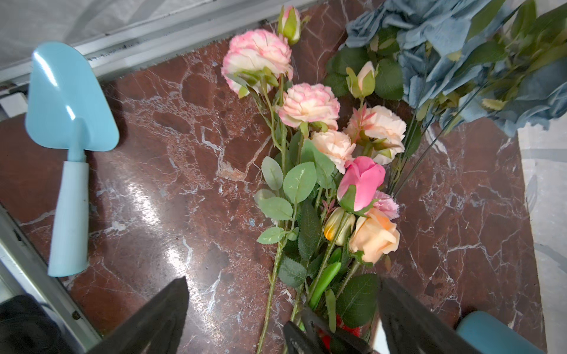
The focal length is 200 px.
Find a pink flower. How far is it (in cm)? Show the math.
Location: (310, 102)
Edges: (283, 104), (339, 108)
Apparent span = sqrt((339 - 283)**2 + (108 - 104)**2) = 56 px
Real span ~ 6.1 cm
Depth = focal length * real span / apparent span = 200 * 6.1 / 56 = 21.8 cm
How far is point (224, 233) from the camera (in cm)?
25.1
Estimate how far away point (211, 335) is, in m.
0.262
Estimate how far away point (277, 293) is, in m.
0.280
